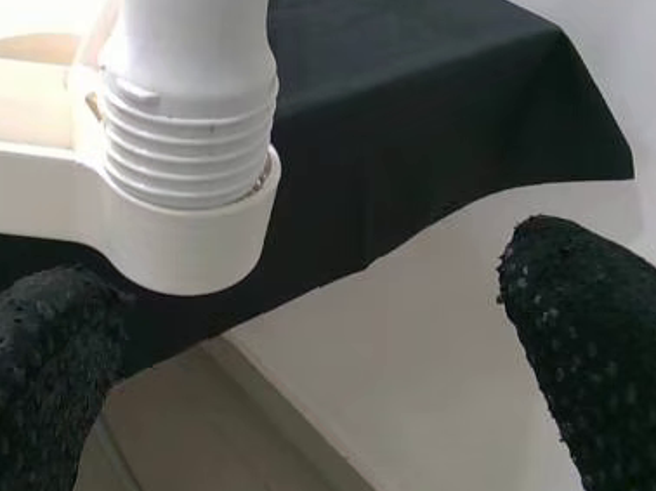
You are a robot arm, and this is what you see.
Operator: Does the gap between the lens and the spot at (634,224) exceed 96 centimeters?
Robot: no
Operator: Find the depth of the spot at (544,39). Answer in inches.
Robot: 17.1
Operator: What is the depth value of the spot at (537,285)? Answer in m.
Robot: 0.092
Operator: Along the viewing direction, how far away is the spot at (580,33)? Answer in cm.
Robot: 50.6
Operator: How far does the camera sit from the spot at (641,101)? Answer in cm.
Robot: 49.0
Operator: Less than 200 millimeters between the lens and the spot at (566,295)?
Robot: yes
